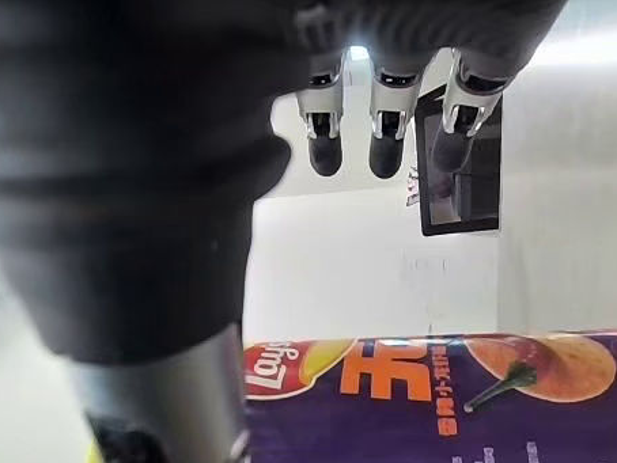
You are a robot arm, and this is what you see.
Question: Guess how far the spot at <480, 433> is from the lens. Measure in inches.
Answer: Estimated at 3.4 in.

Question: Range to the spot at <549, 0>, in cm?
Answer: The depth is 6.6 cm.

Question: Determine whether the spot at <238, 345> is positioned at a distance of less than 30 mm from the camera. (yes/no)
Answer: No.

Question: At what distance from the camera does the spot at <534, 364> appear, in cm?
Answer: Approximately 9.6 cm.

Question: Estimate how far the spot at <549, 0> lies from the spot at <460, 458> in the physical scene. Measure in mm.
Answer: It comes to 88 mm.

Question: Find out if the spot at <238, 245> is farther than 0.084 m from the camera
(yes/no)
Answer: No.

